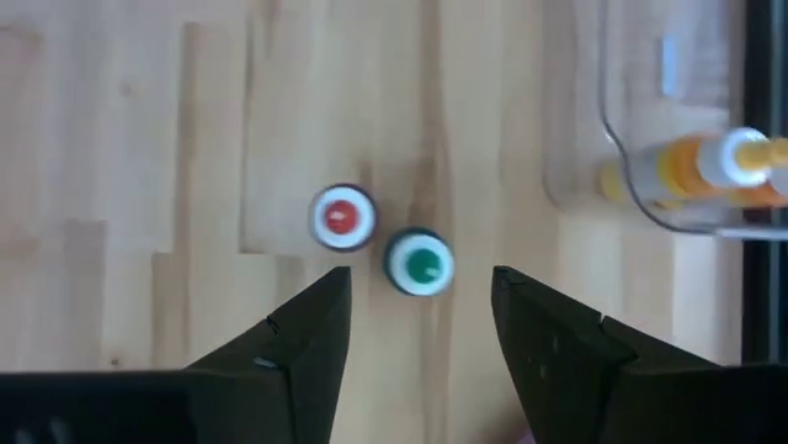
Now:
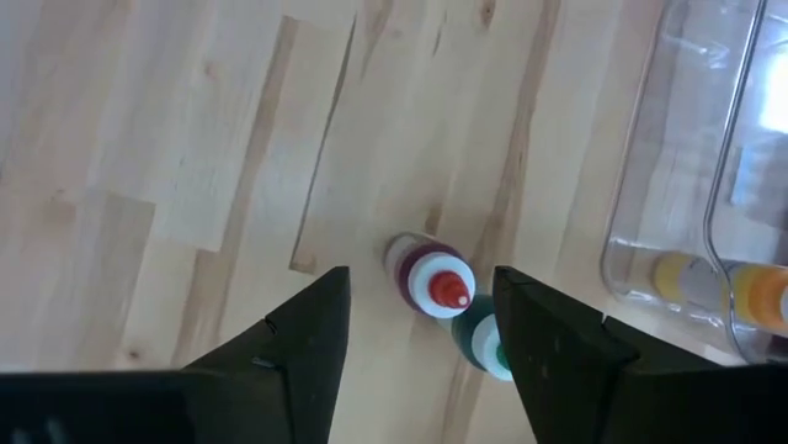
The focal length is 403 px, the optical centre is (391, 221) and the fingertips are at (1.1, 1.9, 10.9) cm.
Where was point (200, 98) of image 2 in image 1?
[124, 116]
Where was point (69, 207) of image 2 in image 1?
[32, 239]
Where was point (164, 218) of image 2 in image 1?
[116, 232]
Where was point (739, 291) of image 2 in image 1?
[661, 169]
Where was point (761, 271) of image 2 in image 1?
[679, 143]
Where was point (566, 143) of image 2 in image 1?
[480, 74]
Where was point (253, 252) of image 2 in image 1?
[203, 245]
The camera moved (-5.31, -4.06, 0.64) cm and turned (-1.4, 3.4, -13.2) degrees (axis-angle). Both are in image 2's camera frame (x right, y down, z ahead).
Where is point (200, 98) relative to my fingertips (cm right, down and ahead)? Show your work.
Same point in image 1: (124, 116)
Lens distortion: small
With the camera's turn undone = (124, 116) rotated by (1.4, -3.4, 13.2) degrees = (120, 37)
Parallax in x = 120 - 200 = -80 px
Pixels from centre = 120 - 391 = -271 px
Depth = (focal length * move right - pixels from centre * move ahead) / parallax = (403 * (-5.31) - (-271) * 0.64) / (-80) = (-2139.93 - (-173.44)) / (-80) = -1966.49 / (-80) = 24.6 cm
Right of the camera ≈ -11.8 cm
Down from the camera ≈ -7.6 cm
From the fingertips = (right, down, depth) - fingertips = (-11.8, -7.6, 24.6) - (1.1, 1.9, 10.9) = (-12.9, -9.5, 13.7) cm
Between the fingers? no
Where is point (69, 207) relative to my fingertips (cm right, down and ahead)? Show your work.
Same point in image 1: (32, 239)
Lens distortion: small
With the camera's turn undone = (32, 239) rotated by (1.4, -3.4, 13.2) degrees = (-7, 140)
Parallax in x = -7 - 69 = -76 px
Pixels from centre = -7 - 391 = -398 px
Depth = (focal length * move right - pixels from centre * move ahead) / parallax = (403 * (-5.31) - (-398) * 0.64) / (-76) = (-2139.93 - (-254.72)) / (-76) = -1885.21 / (-76) = 24.8 cm
Right of the camera ≈ -20.1 cm
Down from the camera ≈ -0.8 cm
From the fingertips = (right, down, depth) - fingertips = (-20.1, -0.8, 24.8) - (1.1, 1.9, 10.9) = (-21.2, -2.7, 13.9) cm
Between the fingers? no
